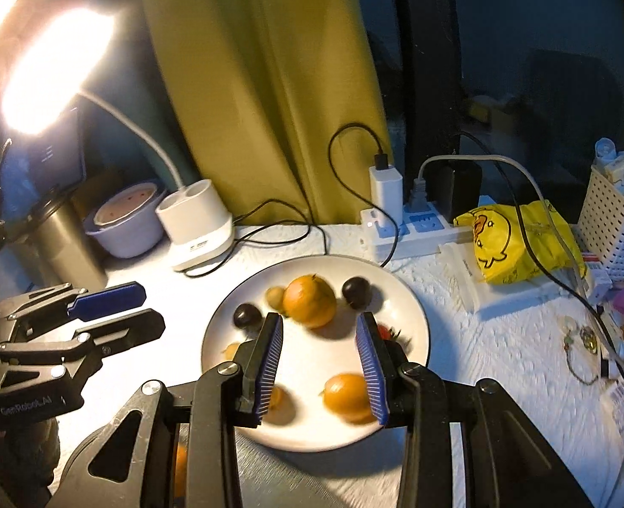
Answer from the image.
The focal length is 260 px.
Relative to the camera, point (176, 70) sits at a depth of 22.1 cm.
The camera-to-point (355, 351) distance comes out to 19.4 cm.
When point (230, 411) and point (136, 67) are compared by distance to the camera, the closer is point (230, 411).
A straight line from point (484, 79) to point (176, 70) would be 43.5 cm long.
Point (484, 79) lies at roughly 27.2 cm from the camera.
